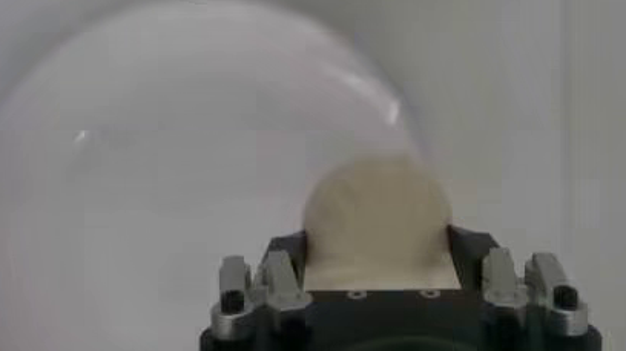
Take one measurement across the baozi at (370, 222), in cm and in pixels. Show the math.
Actual span ≈ 6.8 cm
Edges: (302, 224), (451, 221)
Apparent span = √((451 − 302)² + (224 − 221)²) = 149 px
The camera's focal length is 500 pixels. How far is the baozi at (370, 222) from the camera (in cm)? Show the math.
Distance from the camera = focal length × actual span ÷ apparent span = 500 × 6.8 ÷ 149 = 22.8 cm
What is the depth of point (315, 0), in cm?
39.5
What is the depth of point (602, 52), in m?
0.454
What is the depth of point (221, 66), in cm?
36.4
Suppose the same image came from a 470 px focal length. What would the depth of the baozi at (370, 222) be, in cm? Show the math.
Distance from the camera = focal length × actual span ÷ apparent span = 470 × 6.8 ÷ 149 = 21.4 cm
